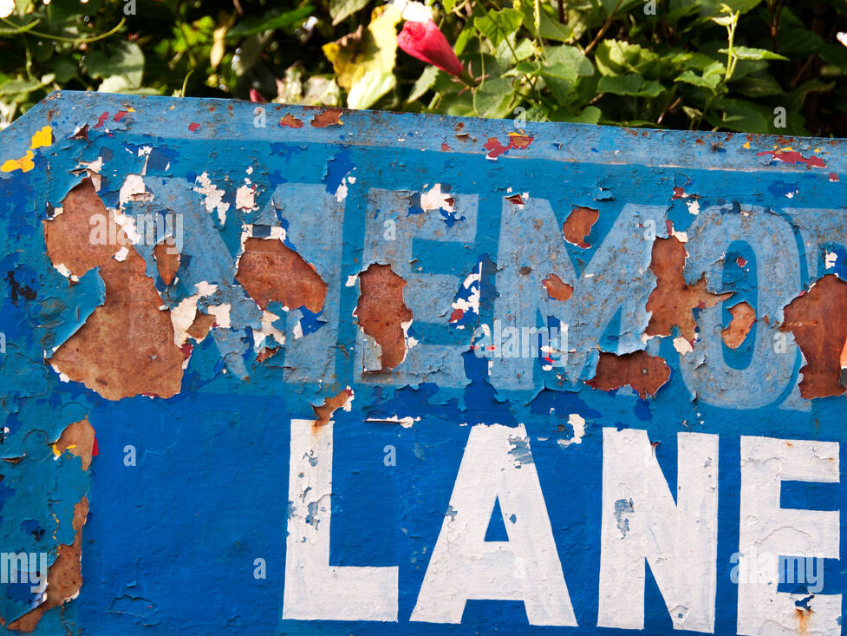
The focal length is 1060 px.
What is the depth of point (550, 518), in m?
0.57
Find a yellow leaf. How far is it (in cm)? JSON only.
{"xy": [369, 50], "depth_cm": 73.4}
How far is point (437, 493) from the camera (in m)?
0.57
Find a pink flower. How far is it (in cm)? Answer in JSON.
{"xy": [429, 46], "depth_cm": 64.9}
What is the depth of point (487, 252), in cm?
58.6
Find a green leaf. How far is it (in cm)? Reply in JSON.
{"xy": [713, 0], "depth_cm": 69.6}
